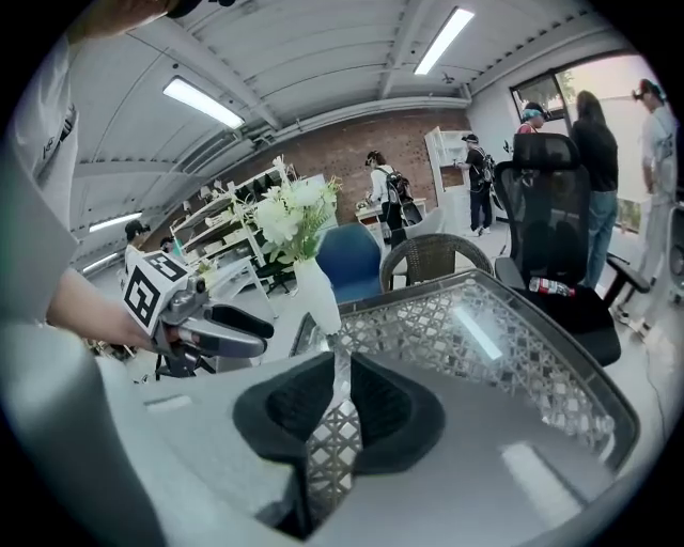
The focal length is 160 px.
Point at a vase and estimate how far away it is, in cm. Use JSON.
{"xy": [314, 285], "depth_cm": 34.6}
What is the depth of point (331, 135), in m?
2.523
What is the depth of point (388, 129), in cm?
246.3
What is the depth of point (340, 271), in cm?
109.5
